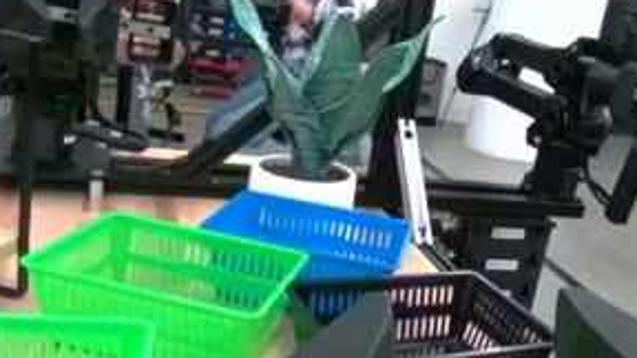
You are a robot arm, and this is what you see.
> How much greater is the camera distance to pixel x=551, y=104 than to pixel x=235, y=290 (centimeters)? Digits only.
42.5
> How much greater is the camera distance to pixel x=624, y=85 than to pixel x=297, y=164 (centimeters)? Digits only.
11.2
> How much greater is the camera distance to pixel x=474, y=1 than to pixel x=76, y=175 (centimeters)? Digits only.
341.5
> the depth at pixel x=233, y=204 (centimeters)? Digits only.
61.6
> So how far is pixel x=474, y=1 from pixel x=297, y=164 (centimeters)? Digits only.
374.8
